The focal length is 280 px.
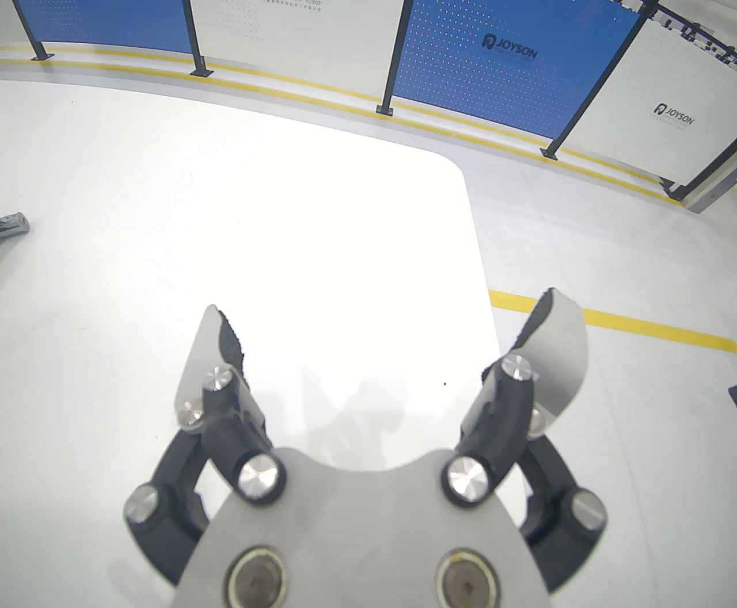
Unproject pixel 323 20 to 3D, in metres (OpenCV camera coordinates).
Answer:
(-0.299, -1.852, 1.765)

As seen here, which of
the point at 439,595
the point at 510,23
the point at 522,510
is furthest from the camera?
the point at 510,23

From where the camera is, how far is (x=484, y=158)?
204.6 cm

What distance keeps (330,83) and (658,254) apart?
2670 mm

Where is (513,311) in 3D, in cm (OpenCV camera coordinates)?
(66.7, 8.7, 125.4)

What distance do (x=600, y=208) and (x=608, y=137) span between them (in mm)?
724

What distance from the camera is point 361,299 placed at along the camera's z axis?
0.847ft

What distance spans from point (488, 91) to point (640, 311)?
1827mm

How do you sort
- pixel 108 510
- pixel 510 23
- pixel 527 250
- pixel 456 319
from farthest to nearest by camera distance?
pixel 510 23 > pixel 527 250 > pixel 456 319 > pixel 108 510

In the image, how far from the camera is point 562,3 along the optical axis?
5.036ft

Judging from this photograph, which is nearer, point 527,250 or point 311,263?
point 311,263

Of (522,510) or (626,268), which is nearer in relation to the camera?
(522,510)

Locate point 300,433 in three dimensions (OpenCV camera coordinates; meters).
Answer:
(-0.047, 0.098, 0.189)

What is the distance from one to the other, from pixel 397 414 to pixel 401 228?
202mm

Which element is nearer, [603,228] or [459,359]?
[459,359]

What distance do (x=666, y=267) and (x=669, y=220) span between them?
746mm

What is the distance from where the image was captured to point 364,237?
0.991 feet

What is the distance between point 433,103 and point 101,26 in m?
2.724

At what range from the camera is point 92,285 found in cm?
21.5

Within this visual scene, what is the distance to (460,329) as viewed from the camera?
10.28 inches

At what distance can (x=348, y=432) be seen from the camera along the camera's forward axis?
0.195 metres

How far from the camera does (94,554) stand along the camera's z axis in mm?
132

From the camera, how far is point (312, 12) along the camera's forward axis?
1.737m
